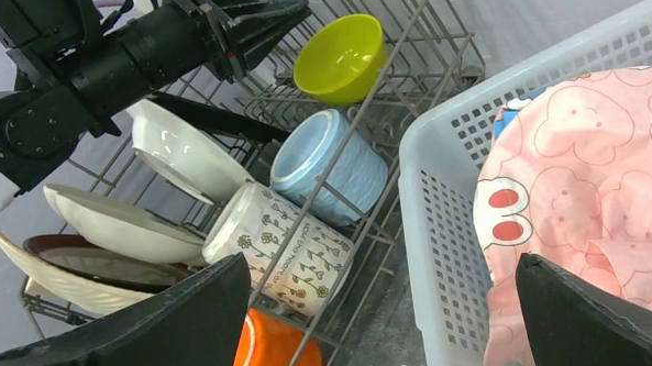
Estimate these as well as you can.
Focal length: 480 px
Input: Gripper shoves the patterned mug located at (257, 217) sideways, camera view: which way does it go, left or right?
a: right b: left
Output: b
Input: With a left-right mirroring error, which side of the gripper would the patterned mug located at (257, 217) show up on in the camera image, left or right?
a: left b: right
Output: b
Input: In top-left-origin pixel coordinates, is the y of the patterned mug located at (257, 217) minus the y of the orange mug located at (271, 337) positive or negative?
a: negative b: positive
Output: a
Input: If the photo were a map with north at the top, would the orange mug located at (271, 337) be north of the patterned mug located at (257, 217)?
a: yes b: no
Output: b
